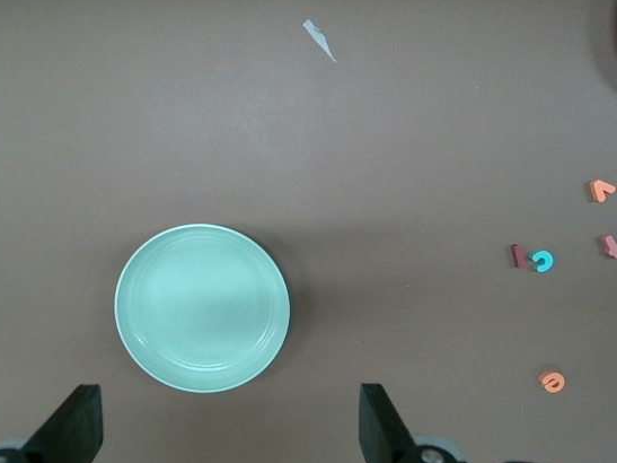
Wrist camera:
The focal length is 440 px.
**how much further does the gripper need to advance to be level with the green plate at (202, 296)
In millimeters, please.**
Roughly 343 millimeters ahead of the tips.

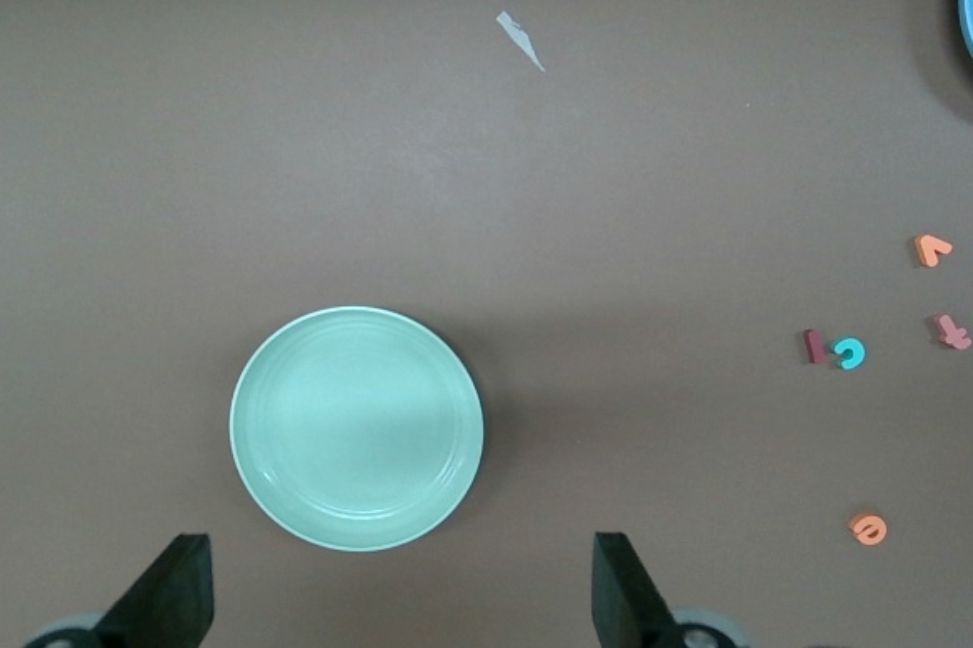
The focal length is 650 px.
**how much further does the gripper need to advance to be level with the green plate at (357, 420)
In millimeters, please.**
Roughly 352 millimeters ahead of the tips.

